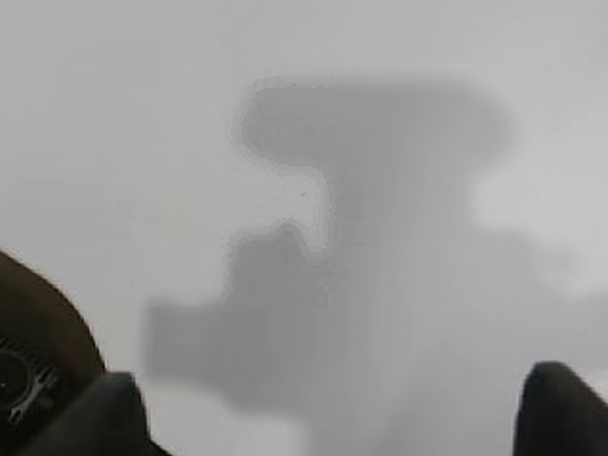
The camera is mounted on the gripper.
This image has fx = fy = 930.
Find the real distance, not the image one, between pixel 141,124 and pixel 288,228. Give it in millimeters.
Around 59 mm.
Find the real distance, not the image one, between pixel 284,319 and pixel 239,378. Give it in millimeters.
Around 23 mm.
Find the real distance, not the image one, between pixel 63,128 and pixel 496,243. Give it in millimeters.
Around 145 mm.
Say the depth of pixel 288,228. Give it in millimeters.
About 302 mm from the camera.
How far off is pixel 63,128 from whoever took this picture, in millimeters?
310 mm, roughly.
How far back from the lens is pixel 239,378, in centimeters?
About 29.1 cm from the camera.
